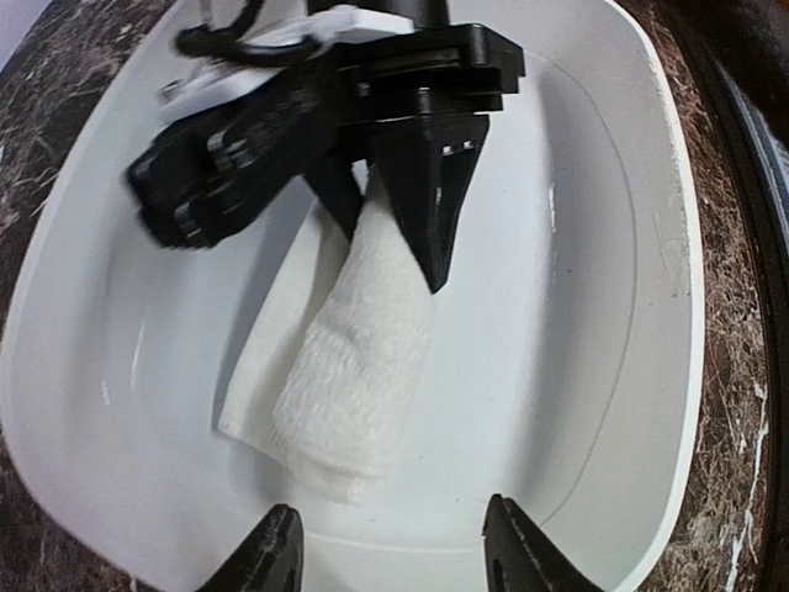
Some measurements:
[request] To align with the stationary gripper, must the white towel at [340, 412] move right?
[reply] yes
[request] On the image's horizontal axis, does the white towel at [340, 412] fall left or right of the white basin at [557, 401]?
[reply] left
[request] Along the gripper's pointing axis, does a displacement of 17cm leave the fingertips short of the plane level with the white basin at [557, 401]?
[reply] no
